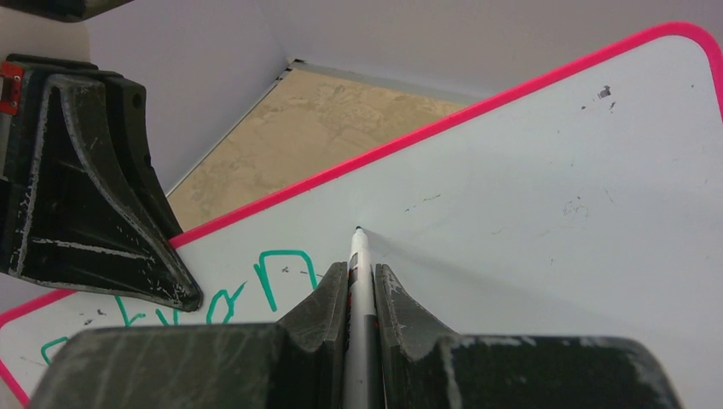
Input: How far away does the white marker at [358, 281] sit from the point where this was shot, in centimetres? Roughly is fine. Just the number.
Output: 13
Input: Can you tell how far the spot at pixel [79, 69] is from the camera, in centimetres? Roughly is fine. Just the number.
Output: 16
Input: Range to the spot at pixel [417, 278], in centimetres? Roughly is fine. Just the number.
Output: 17
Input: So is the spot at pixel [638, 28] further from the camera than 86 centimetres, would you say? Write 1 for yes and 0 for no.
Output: 0
